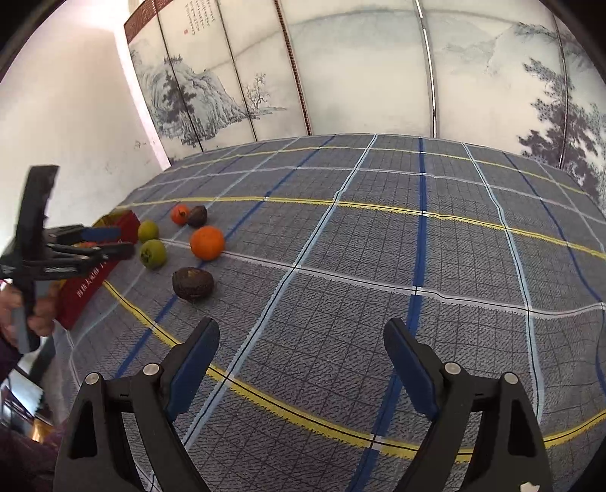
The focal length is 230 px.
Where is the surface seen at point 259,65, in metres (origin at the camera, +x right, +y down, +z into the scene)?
(-0.195, -0.884, 0.791)

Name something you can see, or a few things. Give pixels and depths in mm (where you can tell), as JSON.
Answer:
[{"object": "tin", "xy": [87, 284]}, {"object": "dark brown fruit", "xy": [192, 283], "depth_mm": 186}, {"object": "table", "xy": [416, 246], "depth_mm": 194}]

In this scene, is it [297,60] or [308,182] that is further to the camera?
[297,60]

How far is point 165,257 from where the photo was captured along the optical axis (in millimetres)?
258

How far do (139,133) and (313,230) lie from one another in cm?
206.8

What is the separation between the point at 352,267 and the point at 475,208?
0.176 meters

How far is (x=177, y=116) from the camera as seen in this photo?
4.176ft

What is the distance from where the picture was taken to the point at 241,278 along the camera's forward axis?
0.692ft

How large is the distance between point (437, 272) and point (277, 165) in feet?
1.155

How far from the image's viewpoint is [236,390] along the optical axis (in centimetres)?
13.2

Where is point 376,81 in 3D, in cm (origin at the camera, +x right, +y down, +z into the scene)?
(25.7, -60.8, 60.4)

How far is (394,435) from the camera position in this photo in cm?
9.2

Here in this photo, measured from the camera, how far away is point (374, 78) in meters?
0.600

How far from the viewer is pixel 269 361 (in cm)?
14.5

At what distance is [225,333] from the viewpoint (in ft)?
0.553

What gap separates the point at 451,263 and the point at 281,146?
1.605 feet

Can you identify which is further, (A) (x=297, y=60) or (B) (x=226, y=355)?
(A) (x=297, y=60)

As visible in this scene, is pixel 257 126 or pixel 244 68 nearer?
pixel 244 68
